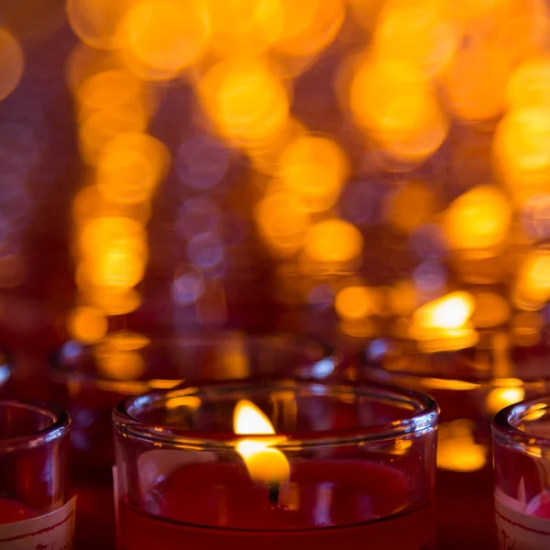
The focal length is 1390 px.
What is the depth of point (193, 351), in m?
0.341
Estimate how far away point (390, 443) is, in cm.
22.7
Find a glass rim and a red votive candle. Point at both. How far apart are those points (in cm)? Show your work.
Glass rim: at (288, 442), depth ≈ 22.1 cm
Red votive candle: at (276, 466), depth ≈ 22.4 cm
Difference in the image plane ≈ 0.5 cm
Depth difference = 22.4 - 22.1 = 0.3 cm
Distance = √(difference in the image plane² + depth difference²) = √(0.5² + 0.3²) = 0.6 cm
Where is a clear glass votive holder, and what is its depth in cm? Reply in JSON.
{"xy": [165, 369], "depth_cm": 34.0}
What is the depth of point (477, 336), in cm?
32.1
